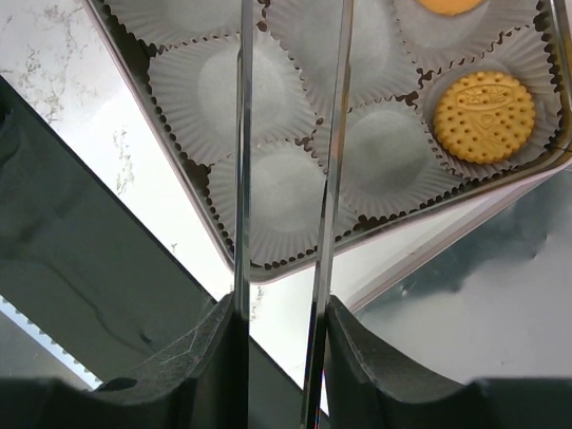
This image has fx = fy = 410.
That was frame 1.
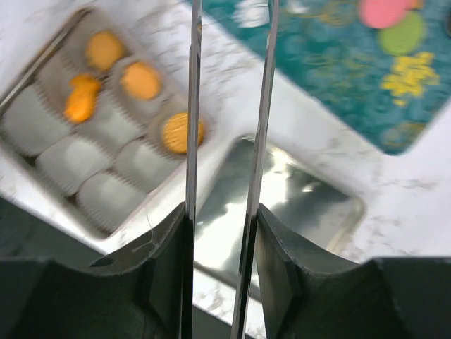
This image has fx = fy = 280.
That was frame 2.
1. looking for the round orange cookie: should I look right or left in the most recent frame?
Left.
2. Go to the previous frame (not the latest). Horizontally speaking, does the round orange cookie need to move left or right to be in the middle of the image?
Left.
